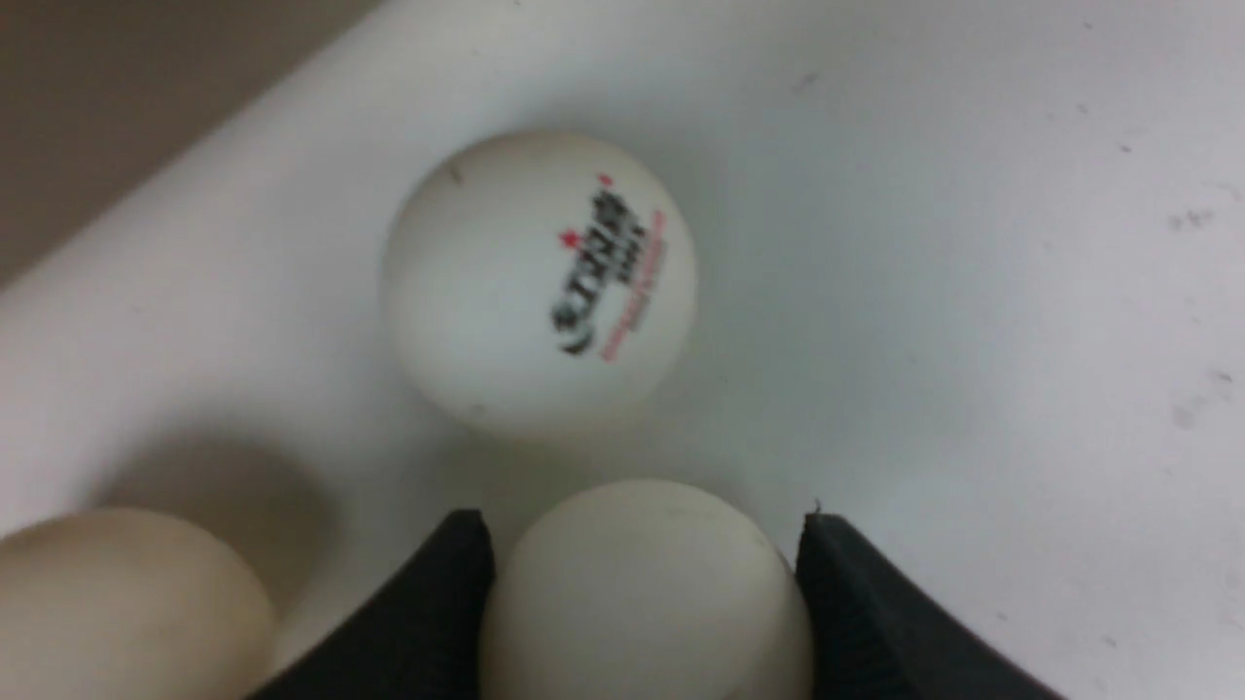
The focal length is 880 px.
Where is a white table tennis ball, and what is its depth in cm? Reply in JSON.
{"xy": [542, 261], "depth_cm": 9.5}
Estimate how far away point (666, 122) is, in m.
0.141
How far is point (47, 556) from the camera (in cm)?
9.5
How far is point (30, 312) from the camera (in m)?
0.132
